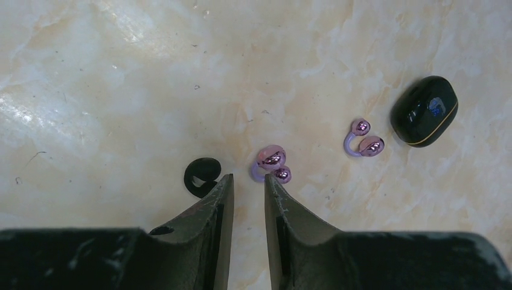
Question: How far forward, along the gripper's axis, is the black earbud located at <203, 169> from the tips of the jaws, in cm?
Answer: 1 centimeter

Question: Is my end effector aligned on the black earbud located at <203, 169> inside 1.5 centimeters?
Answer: No

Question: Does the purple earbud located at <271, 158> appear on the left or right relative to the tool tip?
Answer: Right

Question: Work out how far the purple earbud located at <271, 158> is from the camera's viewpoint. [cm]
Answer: 17 centimeters

